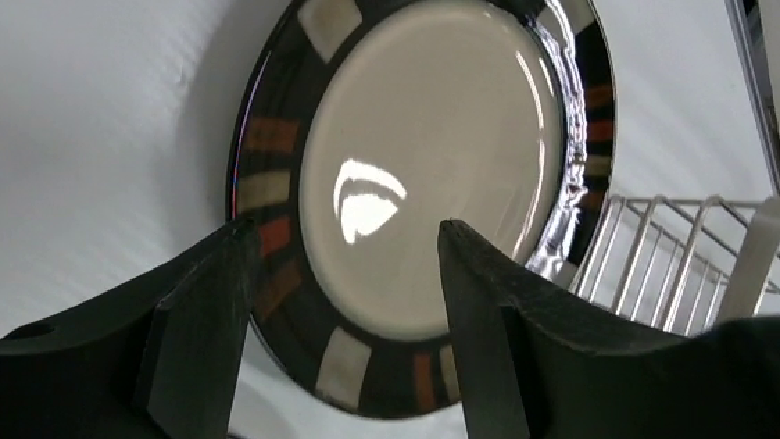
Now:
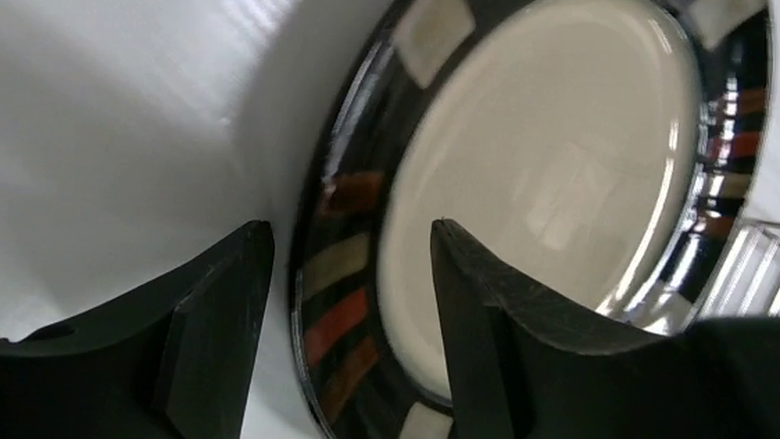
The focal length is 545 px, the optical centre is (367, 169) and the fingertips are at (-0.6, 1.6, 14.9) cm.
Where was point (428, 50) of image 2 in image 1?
[326, 34]
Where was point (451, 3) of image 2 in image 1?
out of view
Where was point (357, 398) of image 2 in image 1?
[285, 308]
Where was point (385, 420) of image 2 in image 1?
[310, 336]
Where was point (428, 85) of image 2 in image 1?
[329, 60]
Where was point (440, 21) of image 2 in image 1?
[334, 12]
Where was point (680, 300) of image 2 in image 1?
[569, 265]
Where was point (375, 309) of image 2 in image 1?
[299, 238]
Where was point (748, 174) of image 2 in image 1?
[609, 156]
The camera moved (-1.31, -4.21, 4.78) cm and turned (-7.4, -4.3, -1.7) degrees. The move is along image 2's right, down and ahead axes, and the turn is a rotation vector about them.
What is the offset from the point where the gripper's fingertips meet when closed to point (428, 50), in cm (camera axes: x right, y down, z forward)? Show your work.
Same point in image 1: (326, 34)
Lens distortion: small
Without the rotation = (326, 34) rotated by (7.4, 4.3, 1.7) degrees = (371, -44)
Shift in y = -44 - 50 = -94 px
Pixels from centre = -44 - 169 = -213 px
Depth = (focal length * move down - pixels from centre * move ahead) / shift = (545 * (-4.21) - (-213) * 4.78) / (-94) = (-2294.45 - (-1018.14)) / (-94) = -1276.31 / (-94) = 13.6 cm
Right of the camera = (x - centre x) * depth / focal length = (428 - 367) * 13.6 / 545 = 1.5 cm
Down from the camera = (y - centre y) * depth / focal length = (50 - 169) * 13.6 / 545 = -3.0 cm
Offset = (right, down, depth) - fingertips = (1.5, -3.0, 13.6) - (-0.6, 1.6, 14.9) = (2.1, -4.6, -1.3) cm
Would the fingertips close on that exact spot? no
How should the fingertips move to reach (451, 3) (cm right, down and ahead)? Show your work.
Same point in image 1: out of view, so can't triangulate
Depth ~ 13.8 cm
Right of the camera = (x - centre x) * depth / focal length = (451 - 367) * 13.8 / 545 = 2.1 cm
Down from the camera = (y - centre y) * depth / focal length = (3 - 169) * 13.8 / 545 = -4.2 cm
Offset = (right, down, depth) - fingertips = (2.1, -4.2, 13.8) - (-0.6, 1.6, 14.9) = (2.7, -5.8, -1.1) cm
Would the fingertips close on that exact spot? no
